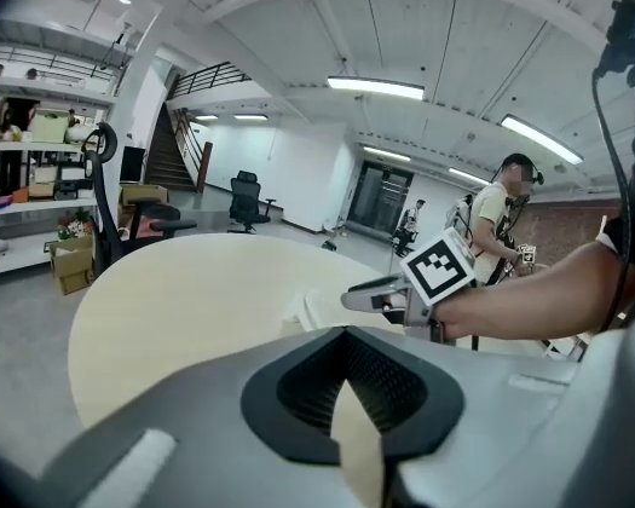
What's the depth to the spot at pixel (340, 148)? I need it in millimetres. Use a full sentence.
From the lens, the spot at pixel (340, 148) is about 3883 mm away.

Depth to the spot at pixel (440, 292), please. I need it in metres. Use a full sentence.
In this image, the depth of the spot at pixel (440, 292) is roughly 0.179 m.

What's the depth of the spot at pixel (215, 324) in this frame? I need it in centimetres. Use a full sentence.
The z-distance from the camera to the spot at pixel (215, 324) is 34.4 cm.

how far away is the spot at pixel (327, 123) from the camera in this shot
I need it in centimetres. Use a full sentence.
Along the camera's viewing axis, the spot at pixel (327, 123) is 377.3 cm out.

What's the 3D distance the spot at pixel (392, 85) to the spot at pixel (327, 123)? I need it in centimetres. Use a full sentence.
The real-world distance between the spot at pixel (392, 85) and the spot at pixel (327, 123) is approximately 271.3 cm.

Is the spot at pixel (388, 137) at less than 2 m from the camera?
no

